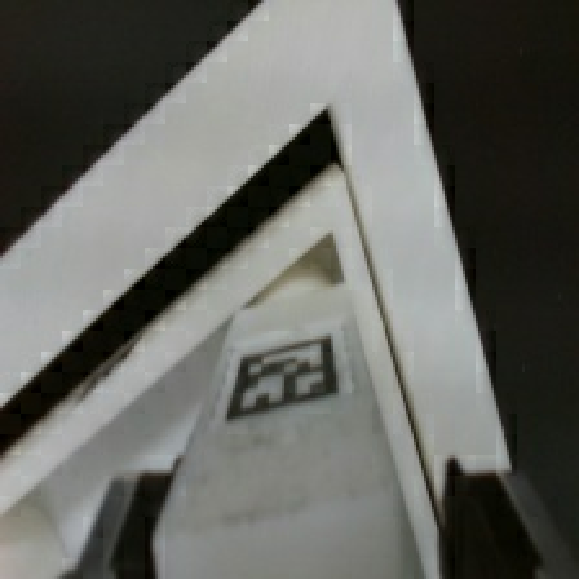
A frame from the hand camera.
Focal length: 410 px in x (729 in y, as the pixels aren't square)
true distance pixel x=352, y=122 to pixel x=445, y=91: 43 millimetres.
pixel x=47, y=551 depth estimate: 154 millimetres.
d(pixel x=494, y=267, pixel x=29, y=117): 157 millimetres.
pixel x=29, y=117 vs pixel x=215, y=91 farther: Pixel x=29, y=117.
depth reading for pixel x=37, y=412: 148 millimetres.
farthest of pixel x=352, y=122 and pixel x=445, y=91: Pixel x=445, y=91.
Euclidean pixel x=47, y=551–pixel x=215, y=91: 121 millimetres.
